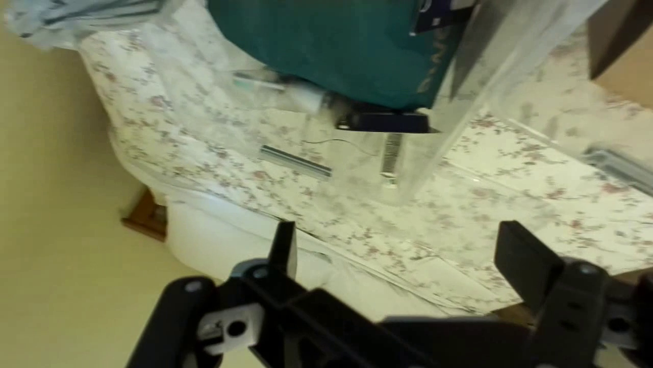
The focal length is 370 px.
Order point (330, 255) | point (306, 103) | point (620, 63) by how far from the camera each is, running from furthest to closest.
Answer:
1. point (330, 255)
2. point (306, 103)
3. point (620, 63)

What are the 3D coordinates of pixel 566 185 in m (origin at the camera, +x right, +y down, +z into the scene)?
(0.492, -0.004, 0.776)

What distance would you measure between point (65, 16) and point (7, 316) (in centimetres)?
141.3

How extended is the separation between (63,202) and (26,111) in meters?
0.415

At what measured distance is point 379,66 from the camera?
381mm

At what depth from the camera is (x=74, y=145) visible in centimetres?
137.1

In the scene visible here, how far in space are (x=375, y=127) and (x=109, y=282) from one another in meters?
1.452

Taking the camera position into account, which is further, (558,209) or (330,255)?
(330,255)

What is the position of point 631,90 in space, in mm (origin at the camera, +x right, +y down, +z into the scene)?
(249, -79, 309)

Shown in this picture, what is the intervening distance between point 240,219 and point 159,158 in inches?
13.34

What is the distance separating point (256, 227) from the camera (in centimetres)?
136.7

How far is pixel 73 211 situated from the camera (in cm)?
143.3

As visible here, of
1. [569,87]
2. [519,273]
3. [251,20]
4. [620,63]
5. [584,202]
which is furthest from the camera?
[584,202]

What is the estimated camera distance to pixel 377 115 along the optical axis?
0.459 meters

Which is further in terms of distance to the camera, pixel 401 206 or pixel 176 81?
pixel 401 206

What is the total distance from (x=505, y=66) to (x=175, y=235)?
56.35 inches

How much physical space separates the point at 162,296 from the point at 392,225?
3.524 ft

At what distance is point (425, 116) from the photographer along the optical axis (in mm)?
464

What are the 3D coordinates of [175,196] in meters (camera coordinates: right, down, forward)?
(-0.546, 0.034, 1.328)

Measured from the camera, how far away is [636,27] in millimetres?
281

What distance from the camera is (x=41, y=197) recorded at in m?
1.304

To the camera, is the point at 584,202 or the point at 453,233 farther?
the point at 453,233

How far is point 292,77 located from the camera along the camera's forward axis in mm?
471
